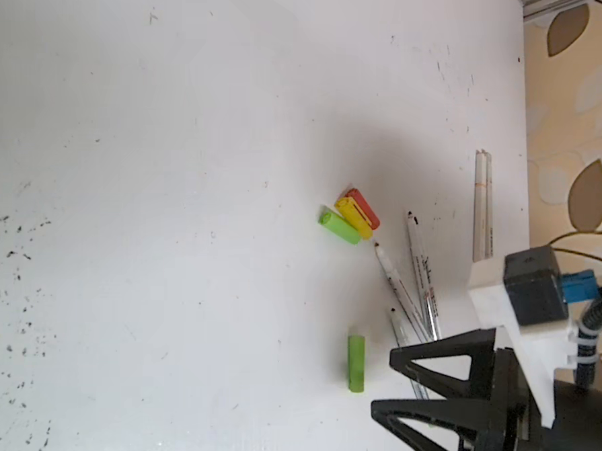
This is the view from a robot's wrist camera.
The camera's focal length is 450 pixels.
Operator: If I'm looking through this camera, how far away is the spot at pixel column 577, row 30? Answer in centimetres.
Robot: 77.3 cm
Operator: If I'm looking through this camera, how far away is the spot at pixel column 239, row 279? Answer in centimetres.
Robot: 27.6 cm
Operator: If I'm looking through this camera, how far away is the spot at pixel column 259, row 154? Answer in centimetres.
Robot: 29.6 cm
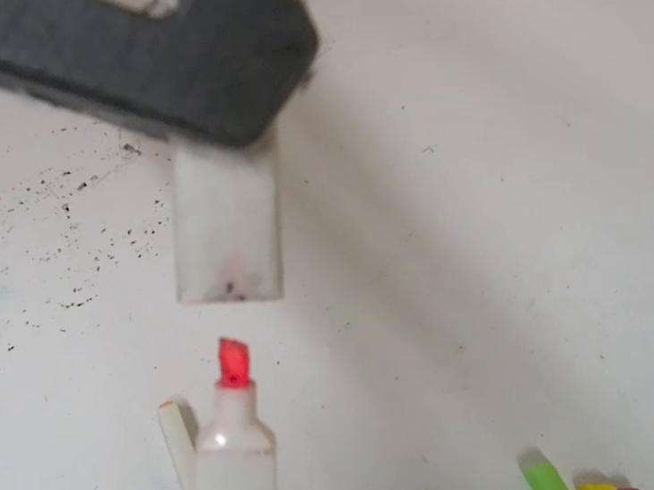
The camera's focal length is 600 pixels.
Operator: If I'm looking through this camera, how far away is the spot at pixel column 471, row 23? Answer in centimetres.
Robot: 40.2 cm
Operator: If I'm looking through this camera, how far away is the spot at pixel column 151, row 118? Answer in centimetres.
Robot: 6.5 cm
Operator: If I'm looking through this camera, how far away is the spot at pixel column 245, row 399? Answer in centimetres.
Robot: 8.1 cm
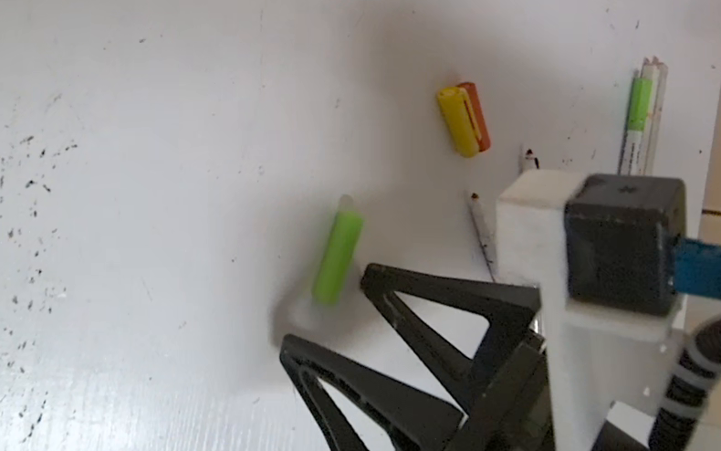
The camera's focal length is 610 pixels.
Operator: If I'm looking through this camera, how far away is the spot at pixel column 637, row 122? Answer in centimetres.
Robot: 55.7 cm
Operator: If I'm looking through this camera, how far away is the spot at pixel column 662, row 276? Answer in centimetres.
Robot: 20.1 cm
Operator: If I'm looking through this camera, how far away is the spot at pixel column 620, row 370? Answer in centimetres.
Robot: 22.5 cm
